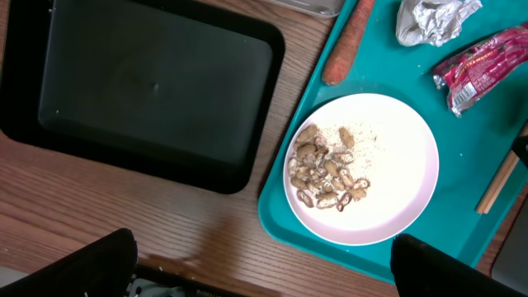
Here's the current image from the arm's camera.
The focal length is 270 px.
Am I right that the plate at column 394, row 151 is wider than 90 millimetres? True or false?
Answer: true
